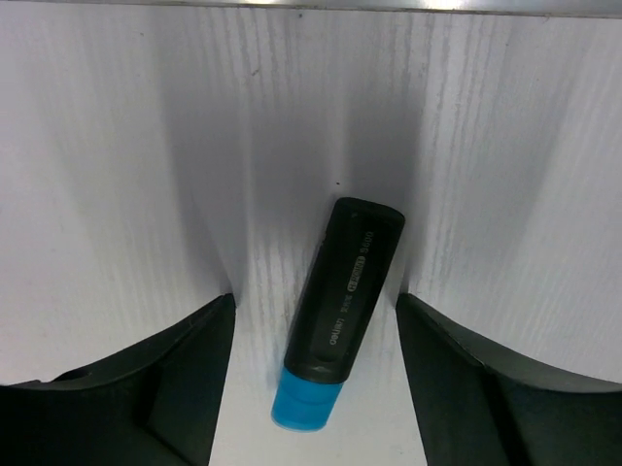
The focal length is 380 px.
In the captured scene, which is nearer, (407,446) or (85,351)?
(85,351)

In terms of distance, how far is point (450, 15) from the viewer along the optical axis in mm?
106

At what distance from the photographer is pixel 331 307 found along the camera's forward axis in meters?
0.135

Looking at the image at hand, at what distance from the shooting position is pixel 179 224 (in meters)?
0.137

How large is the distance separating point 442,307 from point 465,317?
0.45 inches

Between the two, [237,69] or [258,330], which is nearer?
[237,69]

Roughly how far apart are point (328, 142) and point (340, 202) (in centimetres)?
2.0

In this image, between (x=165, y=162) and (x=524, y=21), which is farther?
(x=165, y=162)

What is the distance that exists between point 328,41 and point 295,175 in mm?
41

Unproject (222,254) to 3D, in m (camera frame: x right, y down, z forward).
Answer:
(-0.036, 0.006, 0.143)

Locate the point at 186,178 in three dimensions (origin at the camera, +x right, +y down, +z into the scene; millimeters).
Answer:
(-45, -21, 129)

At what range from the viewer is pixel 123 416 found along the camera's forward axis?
0.220ft

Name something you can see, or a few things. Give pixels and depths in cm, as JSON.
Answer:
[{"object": "blue cap", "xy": [306, 403], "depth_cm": 15.6}, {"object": "black marker", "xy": [347, 281], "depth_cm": 13.1}]

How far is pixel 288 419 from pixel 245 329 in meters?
0.043

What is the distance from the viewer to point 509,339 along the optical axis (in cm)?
16.0

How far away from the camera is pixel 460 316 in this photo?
0.155m

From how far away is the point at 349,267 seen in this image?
0.129m

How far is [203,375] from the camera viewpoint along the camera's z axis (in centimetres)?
10.8
